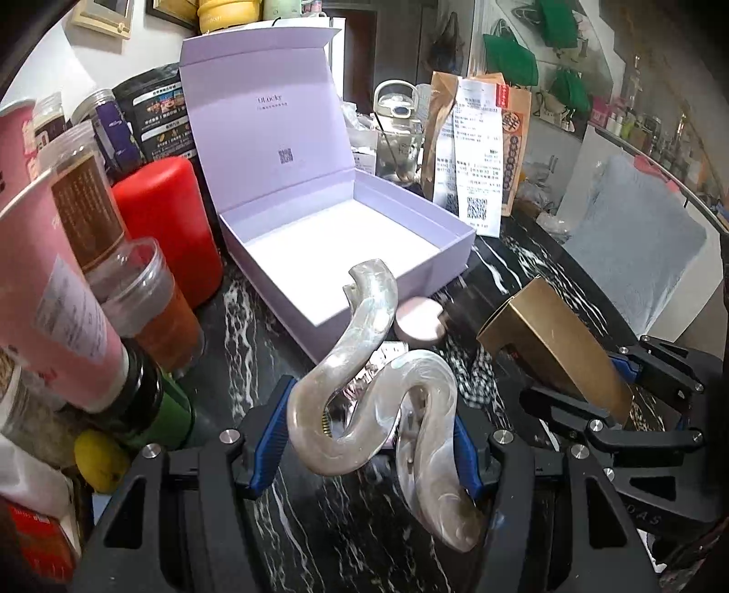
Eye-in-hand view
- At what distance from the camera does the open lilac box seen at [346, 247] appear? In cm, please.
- about 34.4 cm
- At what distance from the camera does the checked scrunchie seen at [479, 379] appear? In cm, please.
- about 21.6 cm
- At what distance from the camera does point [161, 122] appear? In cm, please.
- about 21.3 cm
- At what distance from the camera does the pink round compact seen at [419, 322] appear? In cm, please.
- about 24.7 cm
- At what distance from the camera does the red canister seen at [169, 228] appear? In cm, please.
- about 19.8 cm
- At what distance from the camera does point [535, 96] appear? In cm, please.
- about 145.6 cm
